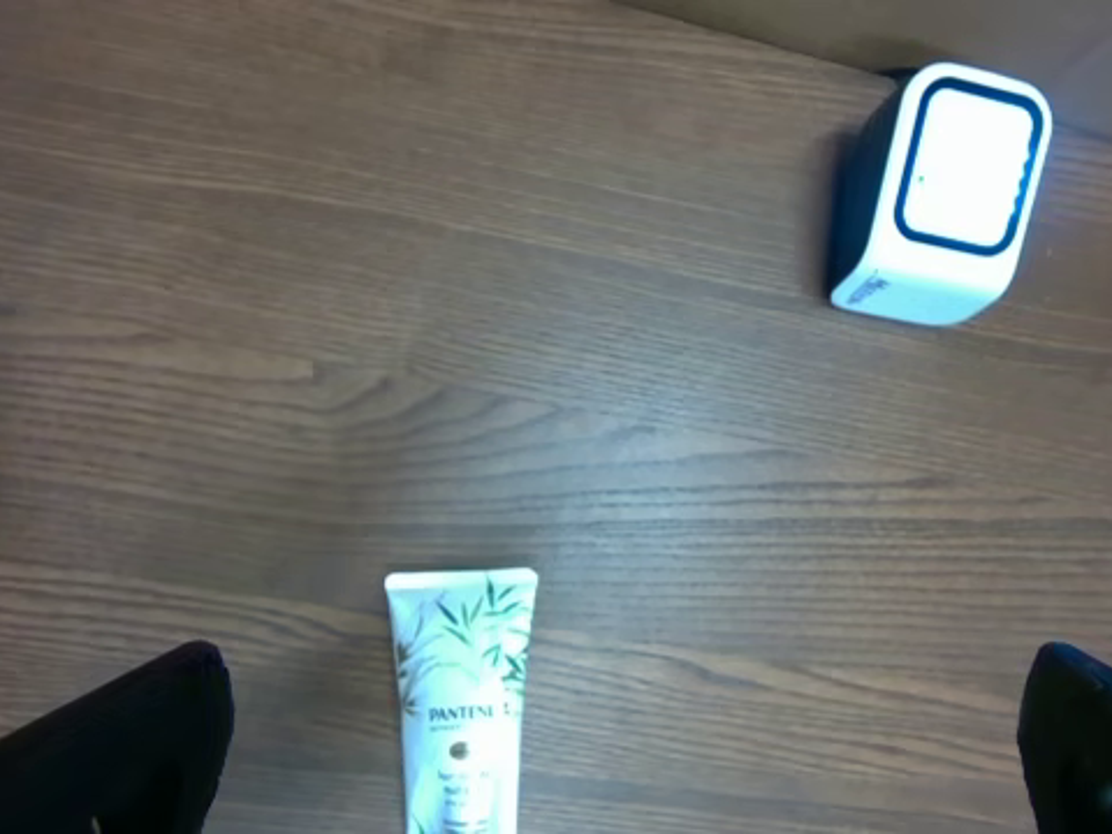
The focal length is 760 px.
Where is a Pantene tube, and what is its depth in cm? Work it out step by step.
Location: (457, 610)
Opposite edges: (401, 700), (522, 700)
Apparent span = 522 - 401 = 121 px
Physical span ≈ 5.9 cm
Depth = focal length · physical span / apparent span = 760 · 5.9 / 121 = 37.1 cm
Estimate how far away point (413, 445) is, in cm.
40.1
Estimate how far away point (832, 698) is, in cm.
42.5
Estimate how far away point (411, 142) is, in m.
0.424
